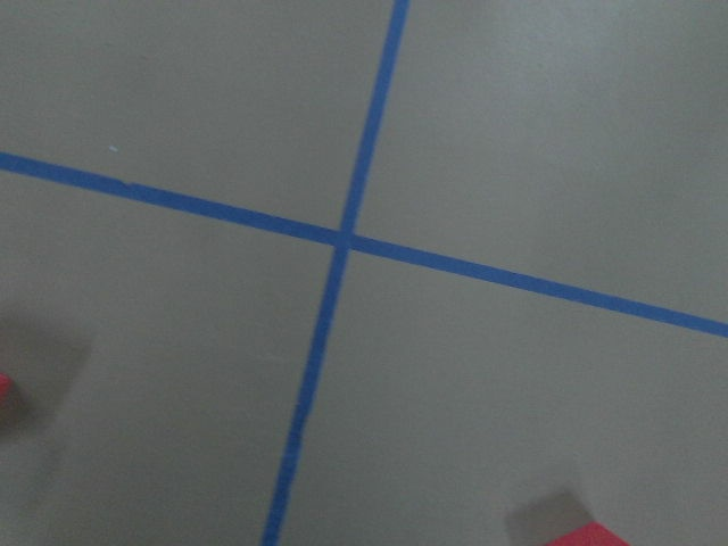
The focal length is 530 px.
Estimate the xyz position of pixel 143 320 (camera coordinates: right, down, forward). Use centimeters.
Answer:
(-12.6, 2.6, 30.2)

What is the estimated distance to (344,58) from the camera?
1.060 feet

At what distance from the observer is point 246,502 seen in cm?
31.1

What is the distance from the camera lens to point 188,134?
30.7cm

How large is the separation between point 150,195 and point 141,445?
0.470ft

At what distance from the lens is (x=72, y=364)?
11.62 inches

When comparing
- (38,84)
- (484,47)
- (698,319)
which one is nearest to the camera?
(38,84)

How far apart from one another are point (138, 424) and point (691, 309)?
36.6 cm

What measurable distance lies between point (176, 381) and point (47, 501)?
0.095m

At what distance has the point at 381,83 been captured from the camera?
32.7 centimetres

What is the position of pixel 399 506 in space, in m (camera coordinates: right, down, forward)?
(0.022, 0.144, 0.328)

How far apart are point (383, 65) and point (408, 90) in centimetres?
2.2

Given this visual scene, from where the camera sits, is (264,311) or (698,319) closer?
(264,311)

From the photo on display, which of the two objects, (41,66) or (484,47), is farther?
(484,47)

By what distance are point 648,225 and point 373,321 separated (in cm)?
20.1

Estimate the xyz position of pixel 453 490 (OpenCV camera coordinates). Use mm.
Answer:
(57, 137, 334)

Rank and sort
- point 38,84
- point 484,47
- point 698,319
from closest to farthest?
point 38,84
point 484,47
point 698,319

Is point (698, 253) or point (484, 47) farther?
point (698, 253)

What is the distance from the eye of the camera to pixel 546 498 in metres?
0.346

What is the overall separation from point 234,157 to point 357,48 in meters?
0.102

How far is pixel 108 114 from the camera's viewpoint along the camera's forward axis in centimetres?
29.9

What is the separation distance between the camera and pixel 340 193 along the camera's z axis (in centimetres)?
32.2

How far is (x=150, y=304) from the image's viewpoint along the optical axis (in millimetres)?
302
